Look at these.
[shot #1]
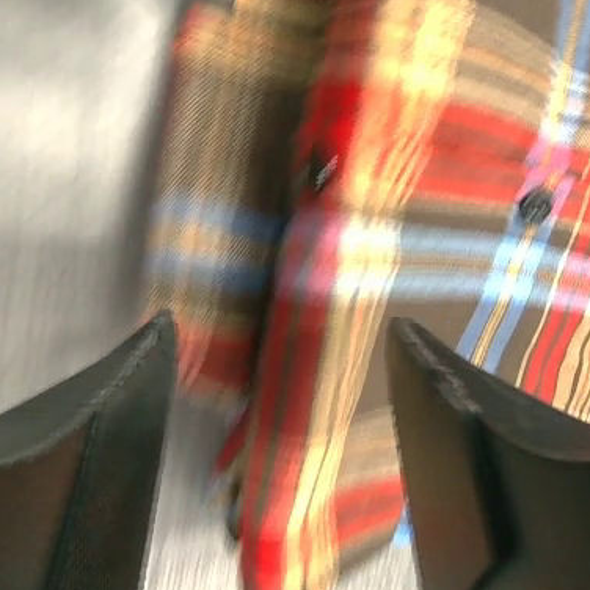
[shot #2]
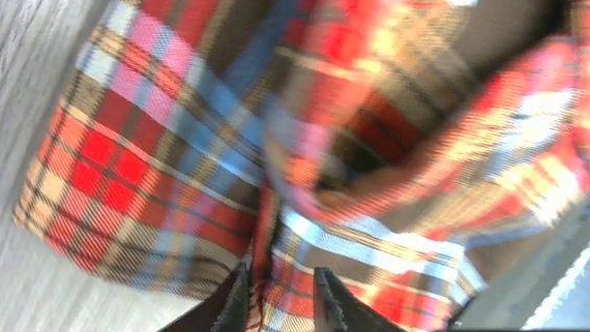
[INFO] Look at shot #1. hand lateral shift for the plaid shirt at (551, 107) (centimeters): right by 8.2
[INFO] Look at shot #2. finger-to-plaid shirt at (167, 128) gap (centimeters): 6.6
